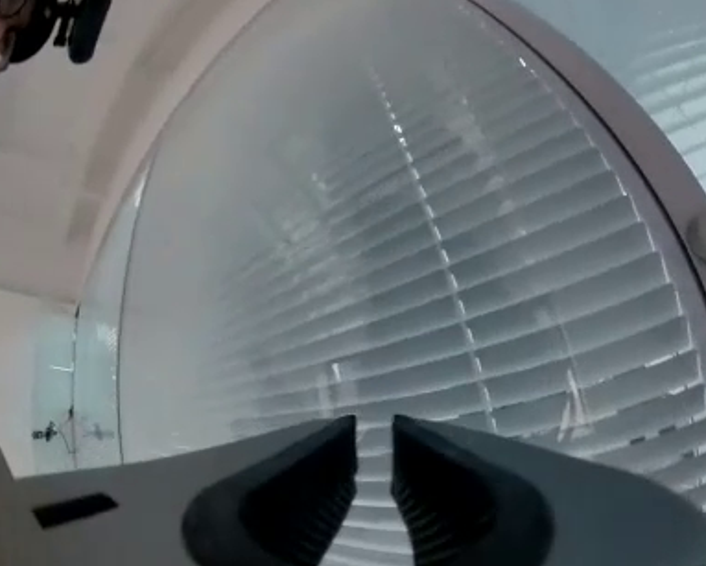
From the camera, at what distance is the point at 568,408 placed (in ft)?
0.468

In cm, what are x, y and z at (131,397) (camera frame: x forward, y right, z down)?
(58.3, -56.1, 28.7)

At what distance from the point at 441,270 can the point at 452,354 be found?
6.8cm

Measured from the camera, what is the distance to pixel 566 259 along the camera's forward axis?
0.537 ft

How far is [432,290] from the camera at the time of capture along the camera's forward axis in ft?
0.718

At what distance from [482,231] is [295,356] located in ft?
0.721

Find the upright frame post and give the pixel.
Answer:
(627, 144)

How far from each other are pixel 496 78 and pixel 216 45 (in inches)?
47.40

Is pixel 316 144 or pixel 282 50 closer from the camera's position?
pixel 316 144

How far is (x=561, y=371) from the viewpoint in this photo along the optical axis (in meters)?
0.151

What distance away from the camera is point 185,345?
0.428 meters

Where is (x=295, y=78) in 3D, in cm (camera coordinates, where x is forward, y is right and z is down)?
(42.0, -10.6, -35.7)

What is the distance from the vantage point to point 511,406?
6.45 inches

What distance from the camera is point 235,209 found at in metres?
0.417

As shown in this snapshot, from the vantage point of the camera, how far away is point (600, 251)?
5.93 inches

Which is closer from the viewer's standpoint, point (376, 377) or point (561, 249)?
point (561, 249)

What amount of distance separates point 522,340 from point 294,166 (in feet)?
1.105

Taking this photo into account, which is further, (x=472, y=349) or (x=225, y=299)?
(x=225, y=299)
